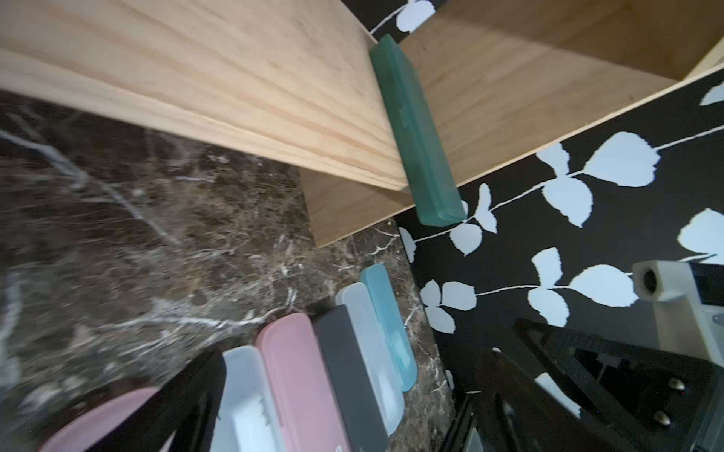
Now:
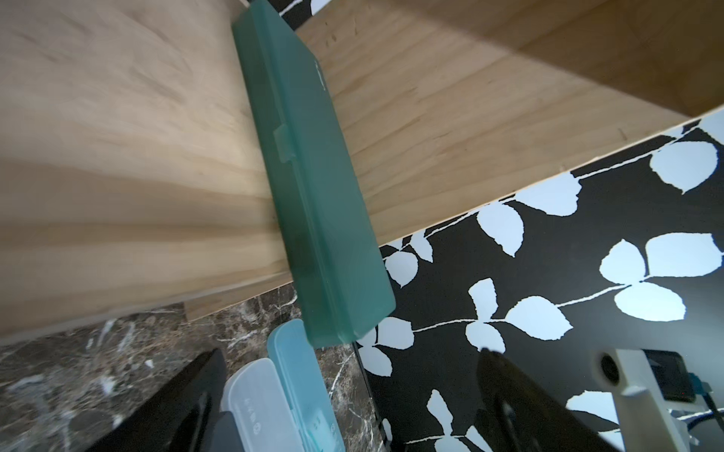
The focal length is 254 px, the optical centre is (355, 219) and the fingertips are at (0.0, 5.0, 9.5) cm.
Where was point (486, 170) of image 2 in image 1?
[532, 129]
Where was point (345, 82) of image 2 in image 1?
[432, 78]
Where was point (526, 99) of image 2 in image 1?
[562, 79]
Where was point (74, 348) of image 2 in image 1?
[269, 246]
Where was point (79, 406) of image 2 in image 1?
[275, 277]
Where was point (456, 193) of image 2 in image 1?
[510, 145]
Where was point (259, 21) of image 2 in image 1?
[387, 49]
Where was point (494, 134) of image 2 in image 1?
[538, 104]
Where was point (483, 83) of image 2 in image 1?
[532, 70]
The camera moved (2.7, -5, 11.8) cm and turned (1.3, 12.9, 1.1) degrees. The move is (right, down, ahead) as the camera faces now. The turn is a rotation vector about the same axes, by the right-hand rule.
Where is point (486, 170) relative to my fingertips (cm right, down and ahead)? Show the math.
Same point in image 1: (532, 129)
Lens distortion: small
Corrected for the turn = (532, 129) rotated by (-1.3, -12.9, -1.1) degrees = (455, 143)
Shift in x = 455 - 486 = -31 px
Pixels from centre = 455 - 355 = 100 px
Depth = (focal length · move right - pixels from centre · move ahead) / shift = (254 · 2.7 - 100 · 11.8) / (-31) = (685.8 - 1180) / (-31) = -494.2 / (-31) = 15.9 cm
Right of the camera ≈ 8.2 cm
Down from the camera ≈ -2.9 cm
Offset = (right, down, depth) - fingertips = (8.2, -2.9, 15.9) - (0.0, 5.0, 9.5) = (8.2, -7.9, 6.4) cm
If I closed now, would that point be between the fingertips? no
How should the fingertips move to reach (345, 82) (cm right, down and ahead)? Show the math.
Same point in image 1: (432, 78)
Lens distortion: small
Corrected for the turn = (432, 78) rotated by (-1.3, -12.9, -1.1) degrees = (370, 90)
Shift in x = 370 - 345 = 25 px
Pixels from centre = 370 - 355 = 15 px
Depth = (focal length · move right - pixels from centre · move ahead) / shift = (254 · 2.7 - 15 · 11.8) / 25 = (685.8 - 177) / 25 = 508.8 / 25 = 20.4 cm
Right of the camera ≈ -0.8 cm
Down from the camera ≈ -10.3 cm
Offset = (right, down, depth) - fingertips = (-0.8, -10.3, 20.4) - (0.0, 5.0, 9.5) = (-0.8, -15.3, 10.9) cm
If I closed now, would that point be between the fingertips? no
